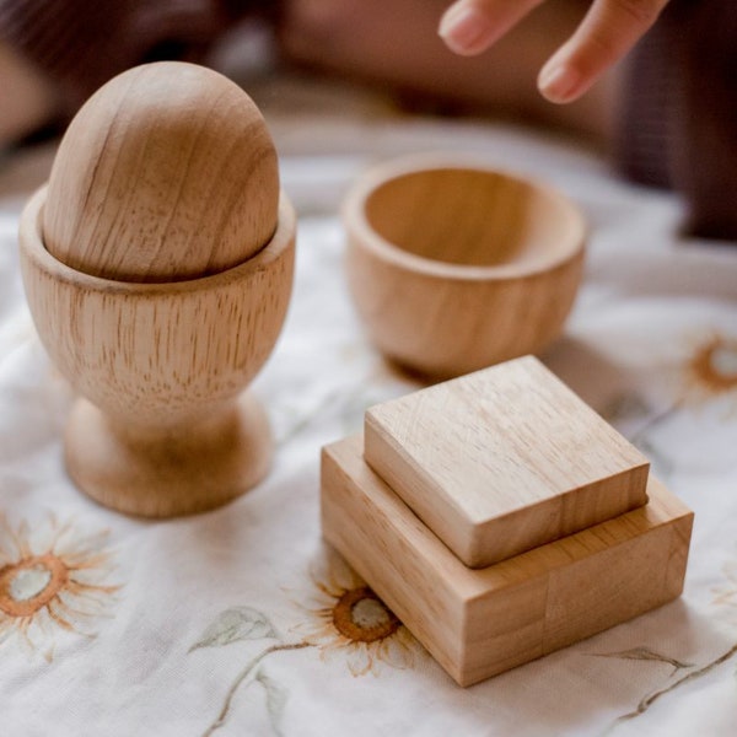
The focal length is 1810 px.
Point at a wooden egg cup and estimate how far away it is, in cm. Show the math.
Position in the image: (162, 372)
Edge pixels: (44, 188), (202, 510)
Apparent size = sqrt((202 - 44)^2 + (510 - 188)^2) = 359 px
Actual size ≈ 8.1 cm
Distance = focal length * actual size / apparent size = 1810 * 8.1 / 359 = 40.8 cm
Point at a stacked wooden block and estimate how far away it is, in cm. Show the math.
Position in the image: (503, 518)
Edge pixels: (322, 471), (683, 563)
Apparent size = sqrt((683 - 322)^2 + (563 - 471)^2) = 373 px
Actual size ≈ 8.2 cm
Distance = focal length * actual size / apparent size = 1810 * 8.2 / 373 = 39.8 cm
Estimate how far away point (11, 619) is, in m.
0.41
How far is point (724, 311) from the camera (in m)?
0.52
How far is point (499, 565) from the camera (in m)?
0.39
